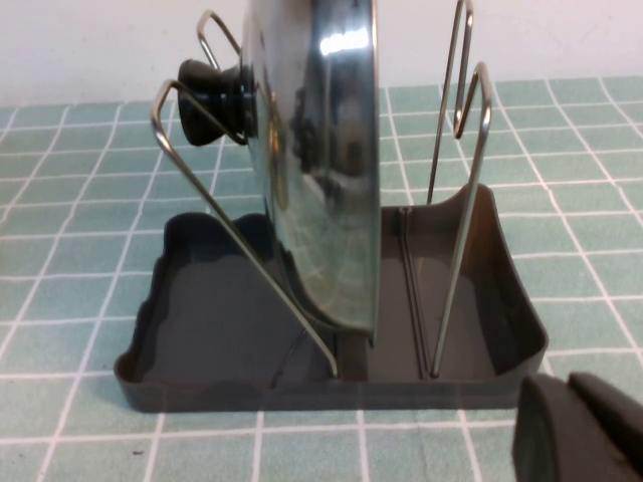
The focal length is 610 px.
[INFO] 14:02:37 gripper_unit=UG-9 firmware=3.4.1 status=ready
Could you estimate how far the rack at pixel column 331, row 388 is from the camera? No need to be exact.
301 mm
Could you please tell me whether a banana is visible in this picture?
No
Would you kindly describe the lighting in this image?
Bright, with a glare highlight
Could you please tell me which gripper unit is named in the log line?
UG-9
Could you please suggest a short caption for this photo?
Lid standing in a rack
